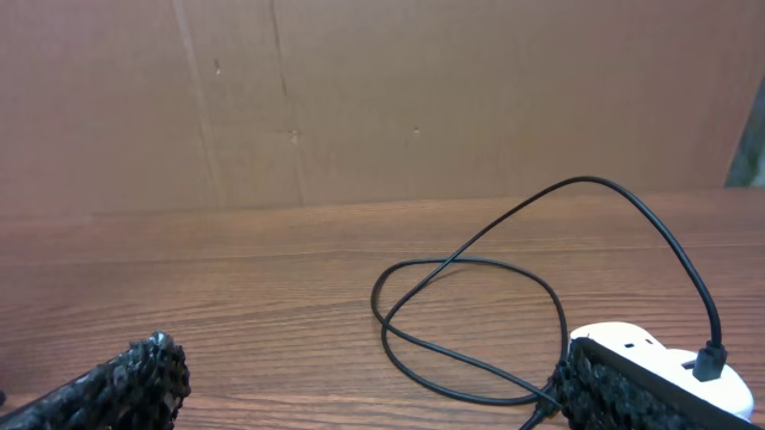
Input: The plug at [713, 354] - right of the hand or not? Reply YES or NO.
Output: YES
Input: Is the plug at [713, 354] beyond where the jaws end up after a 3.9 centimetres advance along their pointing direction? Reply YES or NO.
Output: YES
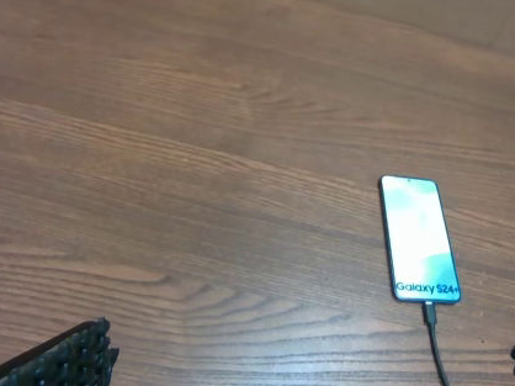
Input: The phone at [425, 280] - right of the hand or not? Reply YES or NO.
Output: YES
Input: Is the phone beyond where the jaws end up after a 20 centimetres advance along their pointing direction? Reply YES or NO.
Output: YES
